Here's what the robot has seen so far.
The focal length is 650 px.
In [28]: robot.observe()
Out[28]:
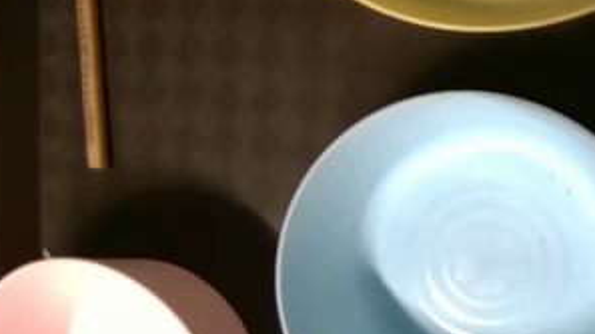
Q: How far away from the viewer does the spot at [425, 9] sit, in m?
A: 0.219
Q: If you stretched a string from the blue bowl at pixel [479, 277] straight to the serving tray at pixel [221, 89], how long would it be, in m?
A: 0.124
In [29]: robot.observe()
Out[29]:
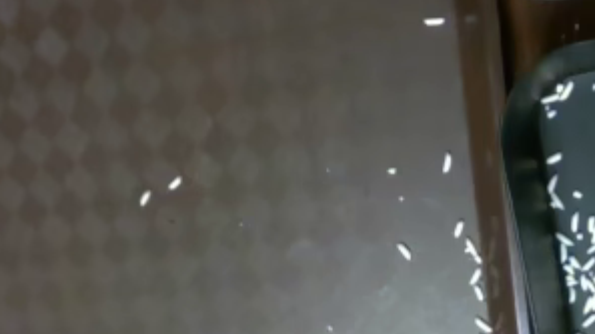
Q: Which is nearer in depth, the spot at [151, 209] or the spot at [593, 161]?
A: spot at [593, 161]
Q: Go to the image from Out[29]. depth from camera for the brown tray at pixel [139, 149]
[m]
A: 0.261
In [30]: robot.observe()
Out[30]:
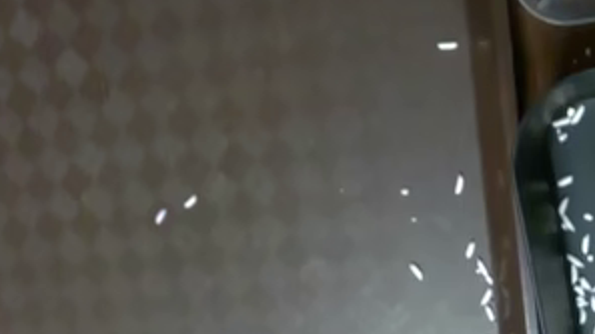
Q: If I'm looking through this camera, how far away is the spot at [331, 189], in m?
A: 0.237
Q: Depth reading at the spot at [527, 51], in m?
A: 0.205
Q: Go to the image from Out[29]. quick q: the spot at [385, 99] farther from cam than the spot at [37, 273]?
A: no
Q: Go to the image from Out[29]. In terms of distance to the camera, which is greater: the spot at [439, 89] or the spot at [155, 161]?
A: spot at [155, 161]
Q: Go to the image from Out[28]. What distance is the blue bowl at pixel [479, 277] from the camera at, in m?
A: 0.226
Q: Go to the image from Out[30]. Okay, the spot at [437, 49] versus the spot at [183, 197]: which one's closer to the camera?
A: spot at [437, 49]
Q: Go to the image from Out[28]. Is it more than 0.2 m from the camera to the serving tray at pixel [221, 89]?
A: yes
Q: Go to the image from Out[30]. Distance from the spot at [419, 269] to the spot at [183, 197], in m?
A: 0.096
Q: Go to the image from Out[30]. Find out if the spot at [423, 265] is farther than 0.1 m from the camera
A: yes
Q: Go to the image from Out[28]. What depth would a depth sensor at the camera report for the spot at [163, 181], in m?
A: 0.283
